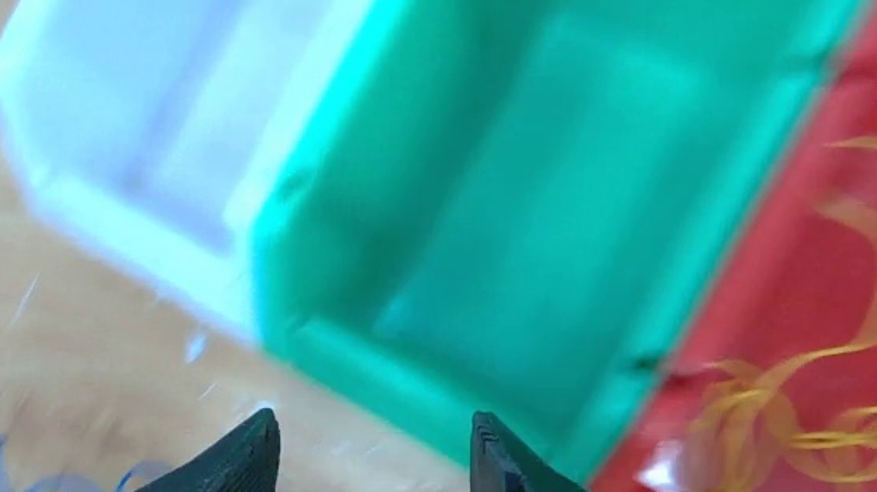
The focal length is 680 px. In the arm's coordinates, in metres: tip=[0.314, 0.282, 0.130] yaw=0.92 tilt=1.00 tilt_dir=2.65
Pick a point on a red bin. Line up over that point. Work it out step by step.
Red bin: pixel (865, 413)
Going straight down, the gripper lands at: (442, 424)
Error right in the image ~ 0.140 m
Error up in the image ~ 0.003 m
Image right, in the arm's axes = (cos(yaw), sin(yaw)) = (cos(0.92), sin(0.92)) = (0.606, 0.796)
Image up, in the arm's axes = (-sin(yaw), cos(yaw)) = (-0.796, 0.606)
Move = error right * image right + error up * image up = 0.140 * (0.606, 0.796) + 0.003 * (-0.796, 0.606) = (0.082, 0.113) m
New position = tip + move = (0.314, 0.282) + (0.082, 0.113) = (0.396, 0.395) m
Length of the move = sqrt(0.082**2 + 0.113**2) = 0.140 m
Lined up already (within 0.02 m)? 0.140 >= 0.02, so no
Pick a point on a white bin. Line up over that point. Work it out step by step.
White bin: pixel (160, 67)
Going straight down, the gripper lands at: (442, 424)
Error right in the image ~ -0.126 m
Error up in the image ~ 0.150 m
Image right, in the arm's axes = (cos(yaw), sin(yaw)) = (cos(0.92), sin(0.92)) = (0.606, 0.796)
Image up, in the arm's axes = (-sin(yaw), cos(yaw)) = (-0.796, 0.606)
Move = error right * image right + error up * image up = -0.126 * (0.606, 0.796) + 0.150 * (-0.796, 0.606) = (-0.196, -0.009) m
New position = tip + move = (0.314, 0.282) + (-0.196, -0.009) = (0.118, 0.273) m
Length of the move = sqrt((-0.196)**2 + (-0.009)**2) = 0.196 m
Lined up already (within 0.02 m)? 0.196 >= 0.02, so no
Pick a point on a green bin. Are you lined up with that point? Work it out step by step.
Green bin: pixel (565, 102)
Going straight down, the gripper lands at: (442, 424)
Error right in the image ~ 0.042 m
Error up in the image ~ 0.123 m
Image right, in the arm's axes = (cos(yaw), sin(yaw)) = (cos(0.92), sin(0.92)) = (0.606, 0.796)
Image up, in the arm's axes = (-sin(yaw), cos(yaw)) = (-0.796, 0.606)
Move = error right * image right + error up * image up = 0.042 * (0.606, 0.796) + 0.123 * (-0.796, 0.606) = (-0.072, 0.108) m
New position = tip + move = (0.314, 0.282) + (-0.072, 0.108) = (0.242, 0.390) m
Length of the move = sqrt((-0.072)**2 + 0.108**2) = 0.130 m
Lined up (within 0.02 m)? 0.130 >= 0.02, so no
